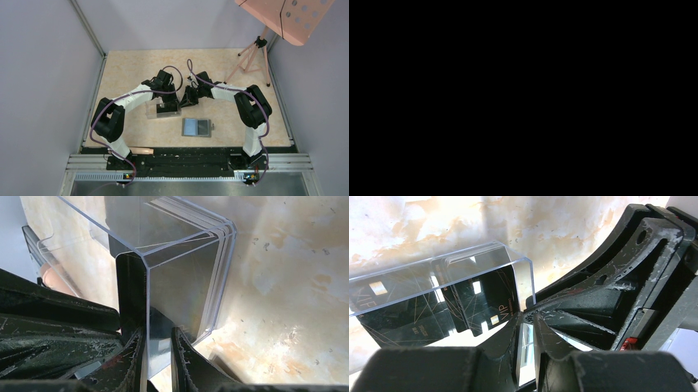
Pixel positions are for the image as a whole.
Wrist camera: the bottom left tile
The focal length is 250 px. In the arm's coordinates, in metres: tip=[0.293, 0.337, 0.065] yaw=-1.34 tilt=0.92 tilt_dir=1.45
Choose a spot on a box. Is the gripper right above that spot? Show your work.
Box: pixel (165, 219)
Going straight down, the gripper lands at: (191, 315)
Offset right in the picture ≈ -0.047 m
Offset up in the picture ≈ 0.047 m
Picture right, in the arm's axes = (cos(yaw), sin(yaw)) = (cos(-1.34), sin(-1.34)) = (0.229, -0.973)
Picture up, in the arm's axes = (-sin(yaw), cos(yaw)) = (0.973, 0.229)
Move = offset right × picture right + offset up × picture up = -0.047 × (0.229, -0.973) + 0.047 × (0.973, 0.229) = (0.035, 0.056) m
Goal = tip + move = (0.293, 0.337) + (0.035, 0.056) = (0.328, 0.393) m
Length of the move = √(0.035² + 0.056²) = 0.066 m
Lined up (within 0.02 m)? 0.066 ≥ 0.02, so no
